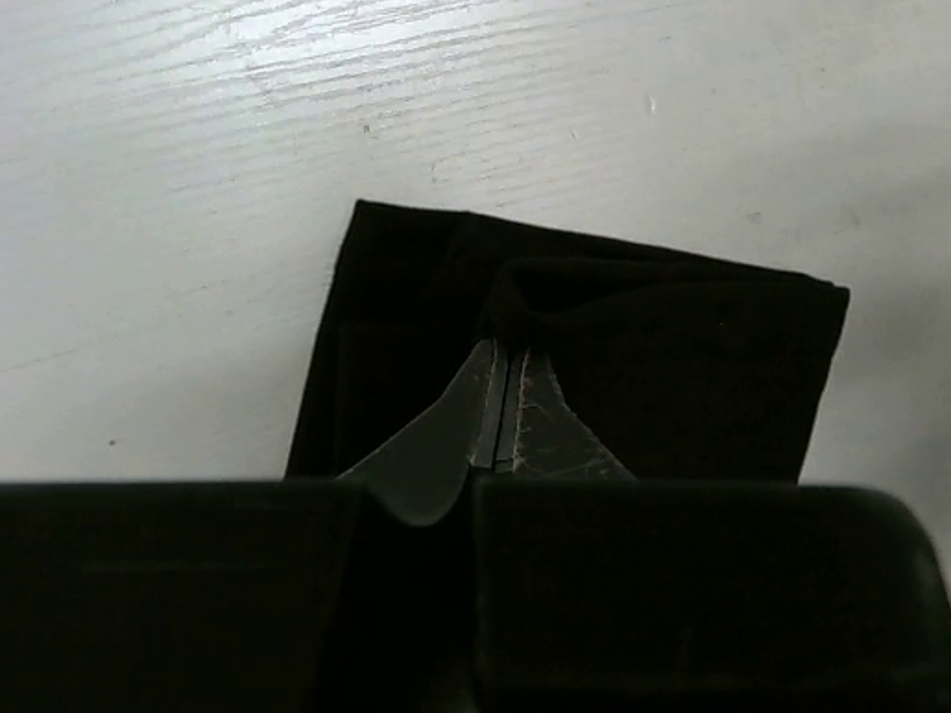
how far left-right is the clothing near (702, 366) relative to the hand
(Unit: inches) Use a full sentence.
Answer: Seen from the wrist camera, the clothing near (702, 366) is offset from the fingertips by 2.3 in to the right.
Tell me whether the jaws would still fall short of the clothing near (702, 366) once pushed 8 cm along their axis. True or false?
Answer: False.
